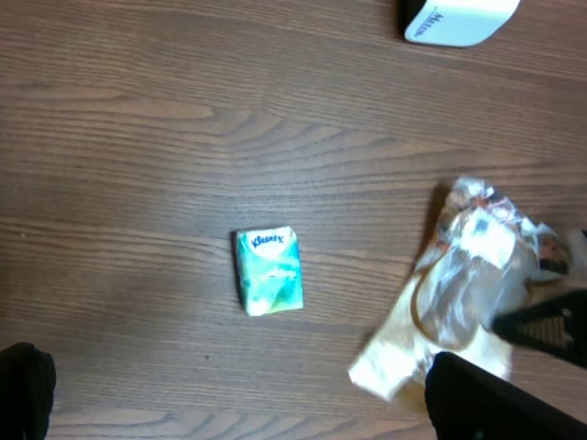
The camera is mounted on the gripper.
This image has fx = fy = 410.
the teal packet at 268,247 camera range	35.8 centimeters
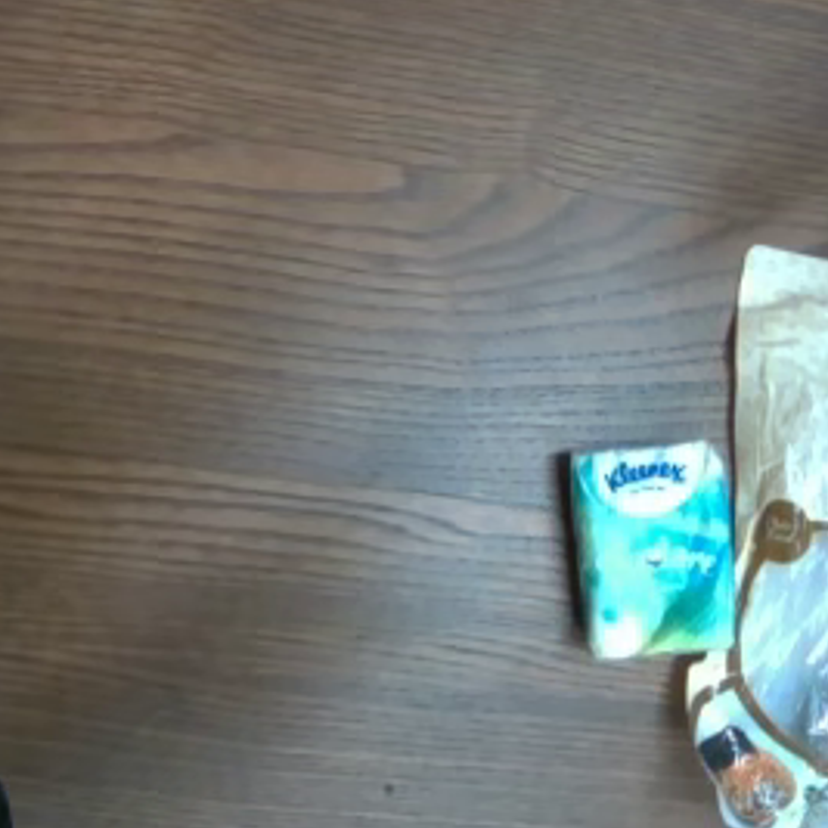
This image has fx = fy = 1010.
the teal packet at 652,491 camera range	36.0 centimeters
